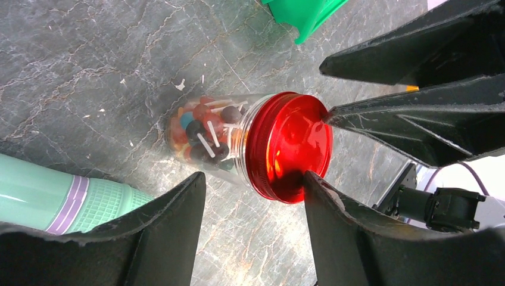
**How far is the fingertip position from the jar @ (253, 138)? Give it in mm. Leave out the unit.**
28

